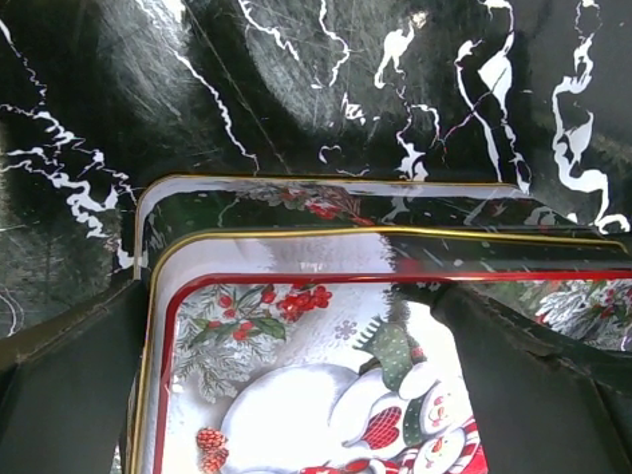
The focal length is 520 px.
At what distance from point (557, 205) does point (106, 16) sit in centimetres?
21.1

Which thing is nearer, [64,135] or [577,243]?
[64,135]

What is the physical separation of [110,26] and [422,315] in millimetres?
121

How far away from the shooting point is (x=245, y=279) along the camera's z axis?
0.416ft

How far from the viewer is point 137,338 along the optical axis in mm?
136

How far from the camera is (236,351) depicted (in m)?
0.136

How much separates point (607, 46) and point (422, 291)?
149 mm

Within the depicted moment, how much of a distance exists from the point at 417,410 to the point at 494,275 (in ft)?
0.174

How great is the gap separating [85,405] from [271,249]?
0.056 meters

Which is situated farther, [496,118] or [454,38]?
[496,118]

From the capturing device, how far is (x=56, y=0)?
0.448ft

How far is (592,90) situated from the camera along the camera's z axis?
0.739ft

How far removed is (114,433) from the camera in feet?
0.400

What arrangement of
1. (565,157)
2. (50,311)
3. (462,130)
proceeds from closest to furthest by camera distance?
(50,311) → (462,130) → (565,157)

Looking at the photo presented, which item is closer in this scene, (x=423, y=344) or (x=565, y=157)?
(x=423, y=344)

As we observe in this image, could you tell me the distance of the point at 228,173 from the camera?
0.588 feet

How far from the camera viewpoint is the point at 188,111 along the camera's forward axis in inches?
6.45

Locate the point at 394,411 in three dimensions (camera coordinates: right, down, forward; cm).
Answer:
(2.5, 5.6, 16.9)

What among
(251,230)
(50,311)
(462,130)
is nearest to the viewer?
(251,230)

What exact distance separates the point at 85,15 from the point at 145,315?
0.084m

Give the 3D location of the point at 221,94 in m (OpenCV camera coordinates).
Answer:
(-0.030, -0.046, 0.165)

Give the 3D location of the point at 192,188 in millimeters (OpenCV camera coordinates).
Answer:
(-39, -15, 164)

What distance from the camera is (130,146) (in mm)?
162
